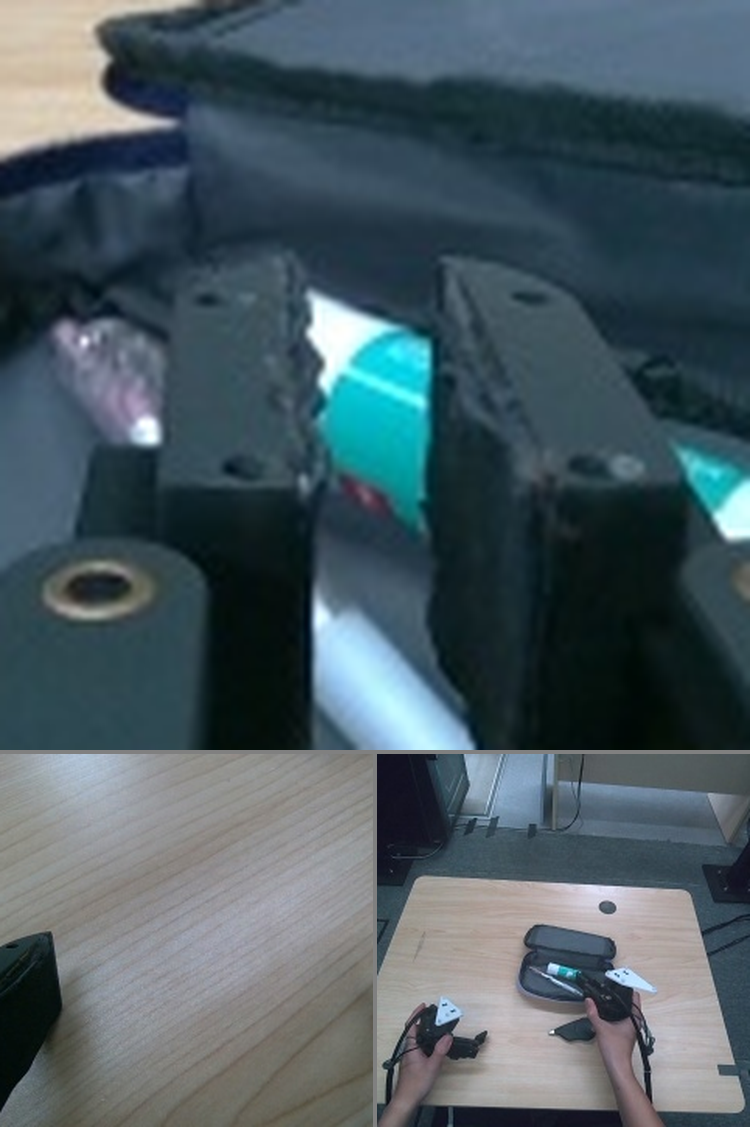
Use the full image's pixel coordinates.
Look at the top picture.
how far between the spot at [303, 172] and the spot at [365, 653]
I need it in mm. Straight line: 89 mm.
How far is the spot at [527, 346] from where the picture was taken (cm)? It's roughly 9.2 cm from the lens.
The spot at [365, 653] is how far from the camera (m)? Depth: 0.172 m.
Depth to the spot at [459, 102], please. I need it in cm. About 20.3 cm from the camera.
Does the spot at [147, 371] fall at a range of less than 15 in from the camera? yes
